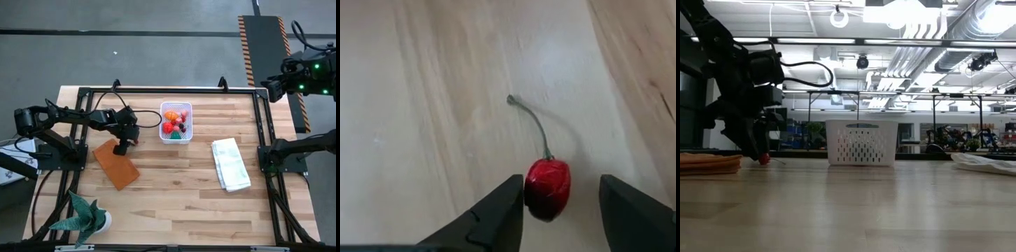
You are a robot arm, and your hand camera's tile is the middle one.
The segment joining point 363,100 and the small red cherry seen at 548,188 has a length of 94 mm.
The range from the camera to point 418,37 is 137 mm.
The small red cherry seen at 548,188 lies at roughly 97 mm from the camera.
